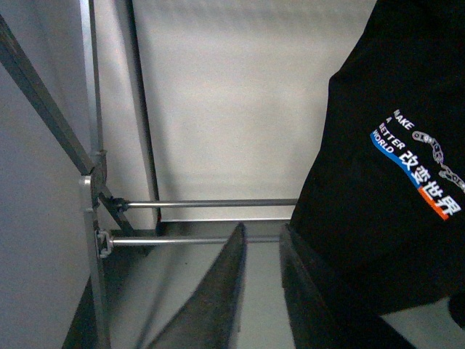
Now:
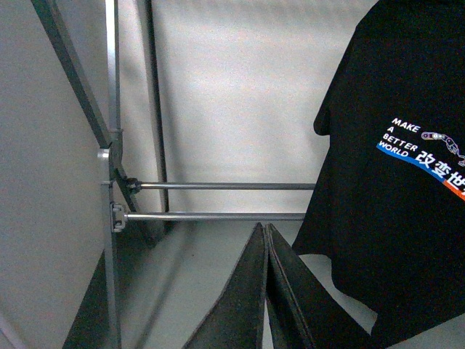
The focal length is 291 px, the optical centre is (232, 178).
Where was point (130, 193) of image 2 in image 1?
[117, 211]
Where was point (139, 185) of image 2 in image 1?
[126, 204]
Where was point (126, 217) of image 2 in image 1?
[111, 242]
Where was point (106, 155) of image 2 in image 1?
[88, 182]
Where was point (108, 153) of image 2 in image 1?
[90, 179]
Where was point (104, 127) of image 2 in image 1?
[84, 155]
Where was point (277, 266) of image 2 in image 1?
on the gripper
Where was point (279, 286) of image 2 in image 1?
on the gripper
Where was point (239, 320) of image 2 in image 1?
on the gripper
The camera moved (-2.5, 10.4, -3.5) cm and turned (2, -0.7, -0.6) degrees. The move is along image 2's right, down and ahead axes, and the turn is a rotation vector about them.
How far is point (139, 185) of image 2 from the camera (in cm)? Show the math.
Same point in image 1: (126, 204)
Lens distortion: small
Corrected for the turn = (126, 204) rotated by (-2, 0.7, 0.6) degrees = (129, 213)
Disparity in y = 213 - 185 = 28 px
Pixels from centre = 213 - 178 = 35 px
Depth = (focal length * move down - pixels from centre * move ahead) / disparity = (291 * 10.4 - 35 * (-3.5)) / 28 = (3026.4 - (-122.5)) / 28 = 3148.9 / 28 = 112.5 cm
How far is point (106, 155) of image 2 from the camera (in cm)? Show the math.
Same point in image 1: (88, 182)
Lens distortion: small
Corrected for the turn = (88, 182) rotated by (-2, 0.7, 0.6) degrees = (92, 191)
Disparity in y = 191 - 155 = 36 px
Pixels from centre = 191 - 178 = 13 px
Depth = (focal length * move down - pixels from centre * move ahead) / disparity = (291 * 10.4 - 13 * (-3.5)) / 36 = (3026.4 - (-45.5)) / 36 = 3071.9 / 36 = 85.3 cm
